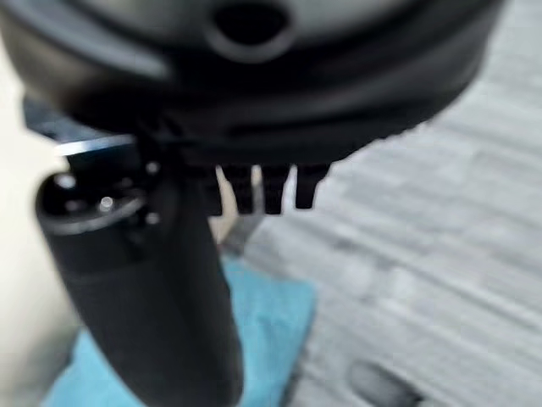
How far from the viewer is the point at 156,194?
2.40 inches

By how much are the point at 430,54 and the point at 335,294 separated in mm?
656

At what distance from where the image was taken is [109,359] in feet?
0.251

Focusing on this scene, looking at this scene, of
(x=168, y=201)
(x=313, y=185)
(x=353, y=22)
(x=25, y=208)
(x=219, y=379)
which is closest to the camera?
(x=353, y=22)

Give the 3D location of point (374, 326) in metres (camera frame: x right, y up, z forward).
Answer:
(0.241, -0.265, 0.590)

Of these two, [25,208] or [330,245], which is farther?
[330,245]

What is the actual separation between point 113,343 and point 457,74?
0.106m

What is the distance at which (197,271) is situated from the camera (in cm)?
7.4

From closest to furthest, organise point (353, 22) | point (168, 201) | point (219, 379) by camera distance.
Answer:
point (353, 22), point (168, 201), point (219, 379)

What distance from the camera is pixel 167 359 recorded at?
78mm

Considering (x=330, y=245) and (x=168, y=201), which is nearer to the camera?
(x=168, y=201)

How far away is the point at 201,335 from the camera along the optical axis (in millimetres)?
81

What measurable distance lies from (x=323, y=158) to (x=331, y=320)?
0.630 metres

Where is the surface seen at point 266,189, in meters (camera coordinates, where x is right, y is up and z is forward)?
(-0.002, 0.011, 0.122)

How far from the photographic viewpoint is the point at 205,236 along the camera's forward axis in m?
0.077

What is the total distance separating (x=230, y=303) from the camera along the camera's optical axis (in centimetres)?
9.5

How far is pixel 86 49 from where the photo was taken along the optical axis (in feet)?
0.133

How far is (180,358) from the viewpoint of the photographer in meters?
0.080

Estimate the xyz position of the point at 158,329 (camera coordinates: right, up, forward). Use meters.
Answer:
(-0.031, -0.033, 0.072)

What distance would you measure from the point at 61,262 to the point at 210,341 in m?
0.049

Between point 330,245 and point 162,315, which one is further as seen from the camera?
point 330,245

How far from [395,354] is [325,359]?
0.494ft
